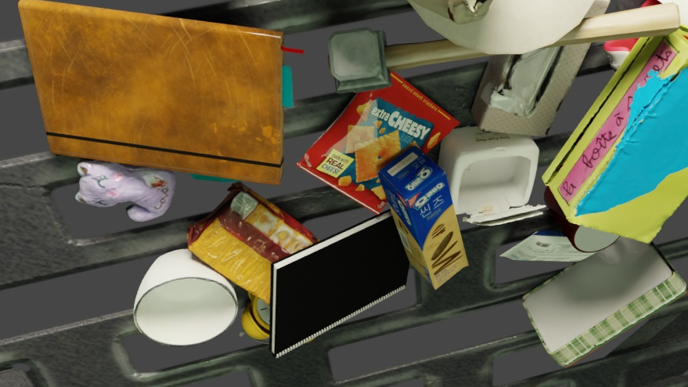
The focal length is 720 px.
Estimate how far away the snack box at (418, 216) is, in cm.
84.1
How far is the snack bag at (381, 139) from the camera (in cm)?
79.5
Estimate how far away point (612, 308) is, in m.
0.975
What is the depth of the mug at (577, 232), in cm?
91.6
